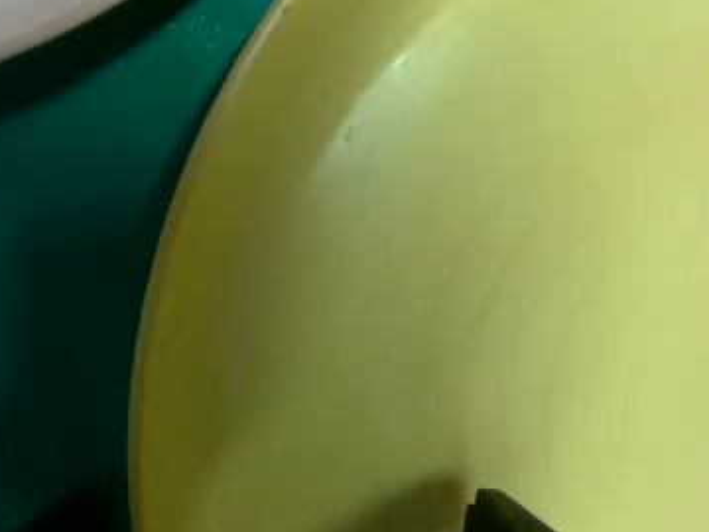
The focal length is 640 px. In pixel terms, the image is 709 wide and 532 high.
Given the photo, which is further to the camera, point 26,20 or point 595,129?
point 595,129

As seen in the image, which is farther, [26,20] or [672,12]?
[672,12]

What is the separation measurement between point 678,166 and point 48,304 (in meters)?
0.10

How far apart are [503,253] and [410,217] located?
1.5cm

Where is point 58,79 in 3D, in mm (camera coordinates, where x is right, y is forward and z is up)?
(-41, 85, 25)

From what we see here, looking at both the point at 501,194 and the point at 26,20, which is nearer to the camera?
the point at 26,20

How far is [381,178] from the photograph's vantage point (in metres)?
0.09

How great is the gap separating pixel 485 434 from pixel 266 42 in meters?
0.06

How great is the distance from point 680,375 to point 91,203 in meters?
0.10

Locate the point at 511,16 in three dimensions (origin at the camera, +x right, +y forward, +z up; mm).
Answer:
(21, 91, 34)

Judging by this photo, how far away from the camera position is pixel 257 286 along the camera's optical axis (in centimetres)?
8.6

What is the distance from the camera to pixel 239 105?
0.271ft

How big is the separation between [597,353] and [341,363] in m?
0.04

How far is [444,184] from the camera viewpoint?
0.09m

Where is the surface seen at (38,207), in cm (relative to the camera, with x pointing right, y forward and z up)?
(-4.4, 8.5, 0.8)

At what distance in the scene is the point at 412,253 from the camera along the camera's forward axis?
0.302 ft

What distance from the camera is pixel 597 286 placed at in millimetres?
101

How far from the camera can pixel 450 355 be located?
0.312 ft

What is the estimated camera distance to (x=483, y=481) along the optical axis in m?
0.10

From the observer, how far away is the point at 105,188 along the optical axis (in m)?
0.09
